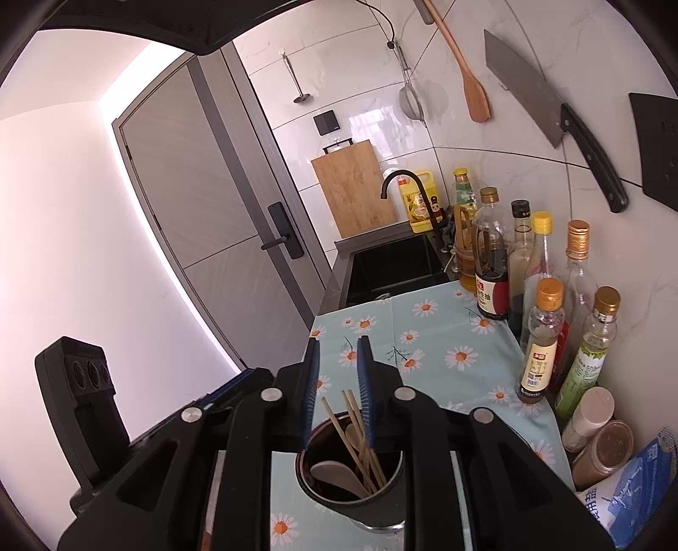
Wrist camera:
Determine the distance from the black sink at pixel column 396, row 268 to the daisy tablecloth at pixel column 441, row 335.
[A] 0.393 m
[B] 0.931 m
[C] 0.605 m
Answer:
[C] 0.605 m
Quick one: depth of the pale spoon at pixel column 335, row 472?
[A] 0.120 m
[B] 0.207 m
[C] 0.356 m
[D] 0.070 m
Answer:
[B] 0.207 m
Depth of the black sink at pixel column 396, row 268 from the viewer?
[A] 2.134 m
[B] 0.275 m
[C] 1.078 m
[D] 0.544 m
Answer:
[C] 1.078 m
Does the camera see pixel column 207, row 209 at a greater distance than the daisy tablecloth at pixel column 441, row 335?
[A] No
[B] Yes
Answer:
[B] Yes
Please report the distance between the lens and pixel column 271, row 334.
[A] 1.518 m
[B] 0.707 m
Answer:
[A] 1.518 m
